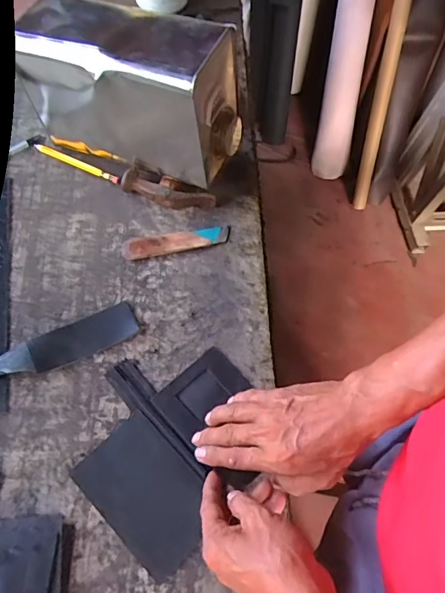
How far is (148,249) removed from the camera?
1.794 ft

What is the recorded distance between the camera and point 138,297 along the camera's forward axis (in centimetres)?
52.7

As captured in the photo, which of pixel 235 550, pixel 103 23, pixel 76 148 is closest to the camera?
pixel 235 550

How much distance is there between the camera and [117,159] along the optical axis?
1.920 feet

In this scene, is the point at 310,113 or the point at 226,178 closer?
the point at 226,178

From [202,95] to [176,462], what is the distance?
37.6 cm

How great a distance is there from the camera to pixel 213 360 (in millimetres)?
491

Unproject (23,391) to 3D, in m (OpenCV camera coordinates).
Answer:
(-0.209, 0.100, 0.471)

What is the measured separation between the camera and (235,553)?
33.0 cm

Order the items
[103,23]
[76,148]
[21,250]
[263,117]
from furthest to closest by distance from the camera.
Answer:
[263,117] → [76,148] → [21,250] → [103,23]

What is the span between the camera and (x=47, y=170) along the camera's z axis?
60.0 centimetres

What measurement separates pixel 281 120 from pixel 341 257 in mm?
608

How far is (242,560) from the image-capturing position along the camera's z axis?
323mm

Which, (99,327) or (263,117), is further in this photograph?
(263,117)

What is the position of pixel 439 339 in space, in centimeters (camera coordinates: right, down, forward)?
(16.8, 3.3, 34.7)

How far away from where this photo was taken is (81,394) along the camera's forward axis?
473mm

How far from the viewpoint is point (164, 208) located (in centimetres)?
58.0

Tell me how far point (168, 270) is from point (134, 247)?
0.170 feet

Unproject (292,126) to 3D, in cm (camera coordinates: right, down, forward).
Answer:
(26.9, -66.0, 173.3)

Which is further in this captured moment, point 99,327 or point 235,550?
point 99,327

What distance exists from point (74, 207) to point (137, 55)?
208 mm

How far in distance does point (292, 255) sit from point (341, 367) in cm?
38.7

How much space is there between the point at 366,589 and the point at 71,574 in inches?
10.49
